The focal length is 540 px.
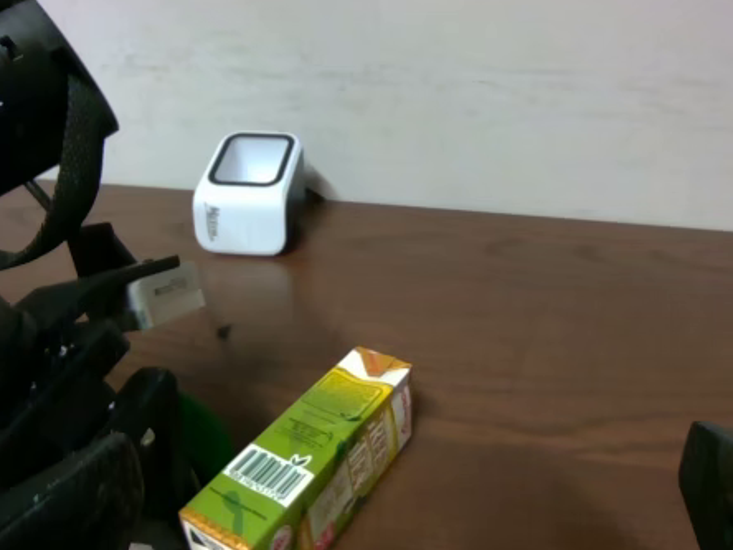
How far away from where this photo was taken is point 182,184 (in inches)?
26.25

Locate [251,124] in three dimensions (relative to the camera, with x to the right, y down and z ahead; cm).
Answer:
(-12.7, -16.7, 60.7)

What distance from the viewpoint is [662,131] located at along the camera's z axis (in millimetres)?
504

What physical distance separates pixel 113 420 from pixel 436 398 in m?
0.205

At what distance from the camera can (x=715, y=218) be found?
533mm

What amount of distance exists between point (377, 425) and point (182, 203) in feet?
1.458

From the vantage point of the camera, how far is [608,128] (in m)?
0.516

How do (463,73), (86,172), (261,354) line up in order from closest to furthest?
(86,172) < (261,354) < (463,73)

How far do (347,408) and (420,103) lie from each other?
0.380m

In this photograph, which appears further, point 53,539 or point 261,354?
point 261,354

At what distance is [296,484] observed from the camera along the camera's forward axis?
0.225 m

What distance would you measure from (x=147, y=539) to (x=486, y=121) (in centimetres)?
46.9

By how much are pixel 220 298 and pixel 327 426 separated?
23.2 cm

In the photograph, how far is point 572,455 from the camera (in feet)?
0.989

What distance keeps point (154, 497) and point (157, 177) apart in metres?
0.527

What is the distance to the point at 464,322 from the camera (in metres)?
0.415

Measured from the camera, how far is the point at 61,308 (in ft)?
0.713

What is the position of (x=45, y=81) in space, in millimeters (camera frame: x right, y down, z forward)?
(-100, -60, 174)

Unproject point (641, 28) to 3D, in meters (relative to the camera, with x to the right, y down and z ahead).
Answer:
(0.248, -0.222, 0.467)

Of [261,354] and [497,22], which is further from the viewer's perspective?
[497,22]

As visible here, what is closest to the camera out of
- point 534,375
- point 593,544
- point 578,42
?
point 593,544

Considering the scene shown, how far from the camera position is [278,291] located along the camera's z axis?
463mm

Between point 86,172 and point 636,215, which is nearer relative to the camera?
point 86,172
